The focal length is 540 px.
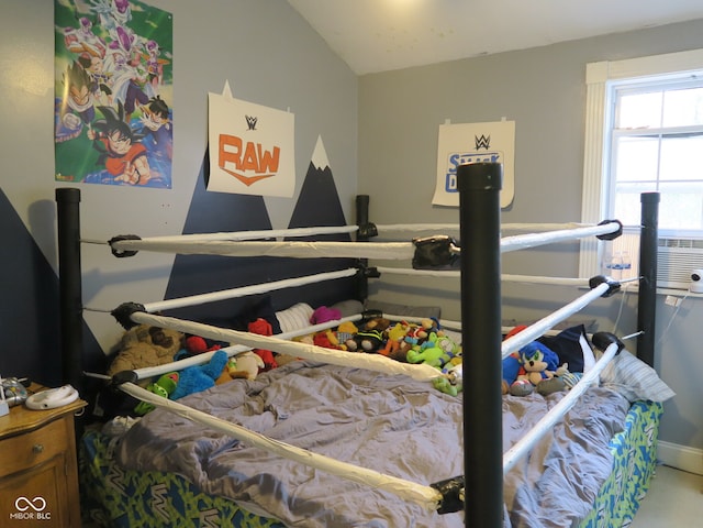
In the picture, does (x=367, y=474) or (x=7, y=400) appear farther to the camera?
(x=7, y=400)

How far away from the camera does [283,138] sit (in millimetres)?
2596

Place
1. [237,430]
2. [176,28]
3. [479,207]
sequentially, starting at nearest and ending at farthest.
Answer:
1. [479,207]
2. [237,430]
3. [176,28]

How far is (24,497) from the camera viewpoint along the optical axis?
4.55ft

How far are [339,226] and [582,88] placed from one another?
4.49 feet

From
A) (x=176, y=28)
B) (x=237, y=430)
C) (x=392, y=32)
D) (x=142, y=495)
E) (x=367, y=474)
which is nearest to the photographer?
(x=367, y=474)

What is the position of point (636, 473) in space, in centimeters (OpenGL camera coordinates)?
(101, -74, -192)

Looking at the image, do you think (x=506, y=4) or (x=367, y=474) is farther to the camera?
(x=506, y=4)

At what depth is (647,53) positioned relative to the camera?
226 cm

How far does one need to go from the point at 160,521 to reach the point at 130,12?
1.71 metres

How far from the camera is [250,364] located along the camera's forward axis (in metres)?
2.09

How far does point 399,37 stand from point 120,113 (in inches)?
55.1

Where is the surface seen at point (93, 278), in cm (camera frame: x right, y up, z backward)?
(-91, -5, -191)

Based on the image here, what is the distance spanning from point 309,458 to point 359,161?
7.27 feet

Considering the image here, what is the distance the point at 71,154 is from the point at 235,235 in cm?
61

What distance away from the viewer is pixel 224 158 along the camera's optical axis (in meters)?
2.32

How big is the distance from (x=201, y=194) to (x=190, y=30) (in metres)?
0.65

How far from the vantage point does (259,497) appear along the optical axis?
1282 mm

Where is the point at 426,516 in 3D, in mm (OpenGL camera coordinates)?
(166, -556, -1194)

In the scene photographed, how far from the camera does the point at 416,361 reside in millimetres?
2205

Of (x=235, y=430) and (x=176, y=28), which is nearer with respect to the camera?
(x=235, y=430)

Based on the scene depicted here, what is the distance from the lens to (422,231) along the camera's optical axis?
2807mm

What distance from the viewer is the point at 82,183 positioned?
1.86m
